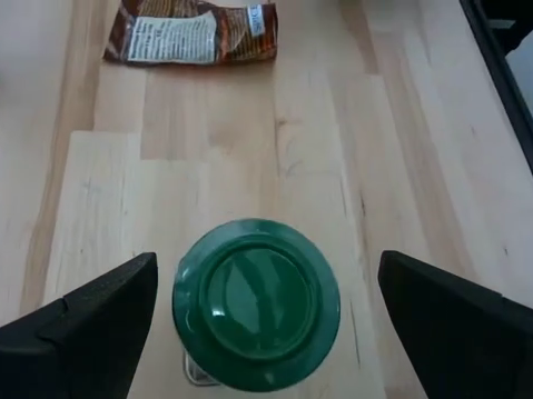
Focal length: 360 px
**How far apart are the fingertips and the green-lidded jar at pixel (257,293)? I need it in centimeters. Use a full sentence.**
From the end effector fingertips to the green-lidded jar at pixel (257,293) it is 2.1 centimeters.

